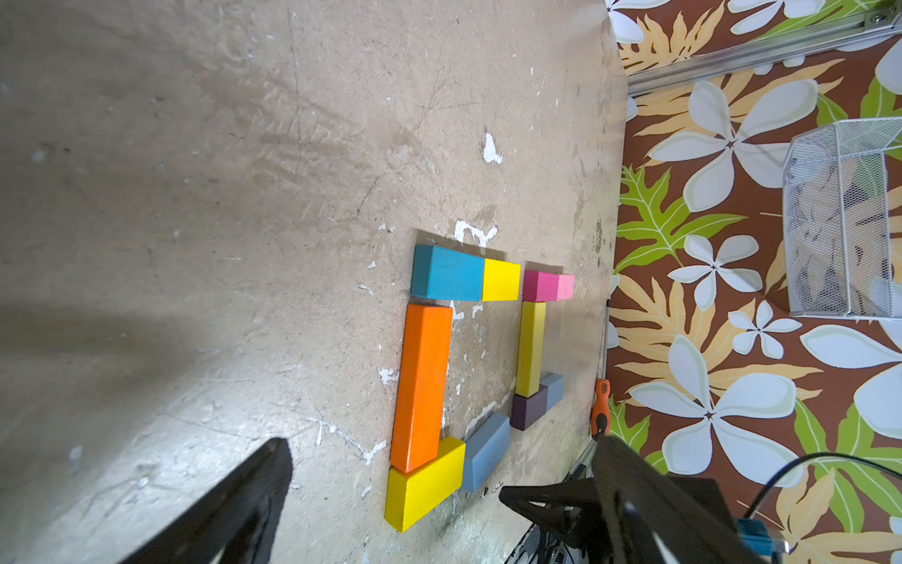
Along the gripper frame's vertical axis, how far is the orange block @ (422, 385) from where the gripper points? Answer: 47 mm down
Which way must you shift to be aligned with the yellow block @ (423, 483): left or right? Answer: left
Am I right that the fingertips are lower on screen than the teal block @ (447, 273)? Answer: yes
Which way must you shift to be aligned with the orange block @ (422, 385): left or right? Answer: left
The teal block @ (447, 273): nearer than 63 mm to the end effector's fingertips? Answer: no
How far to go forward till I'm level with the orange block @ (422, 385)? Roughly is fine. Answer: approximately 76 mm
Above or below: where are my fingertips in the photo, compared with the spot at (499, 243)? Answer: below
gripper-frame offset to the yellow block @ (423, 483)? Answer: 15 mm left / 103 mm down / 56 mm forward
